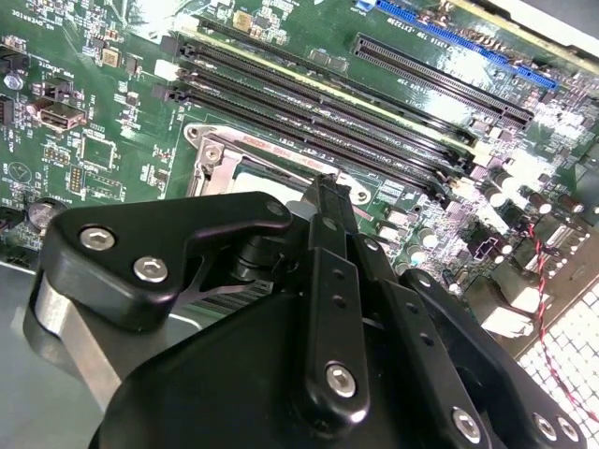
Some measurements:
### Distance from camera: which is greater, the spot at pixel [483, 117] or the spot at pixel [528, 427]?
spot at pixel [483, 117]

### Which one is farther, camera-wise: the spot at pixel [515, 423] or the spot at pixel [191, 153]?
spot at pixel [191, 153]

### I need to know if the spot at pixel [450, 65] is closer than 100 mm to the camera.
Nope.

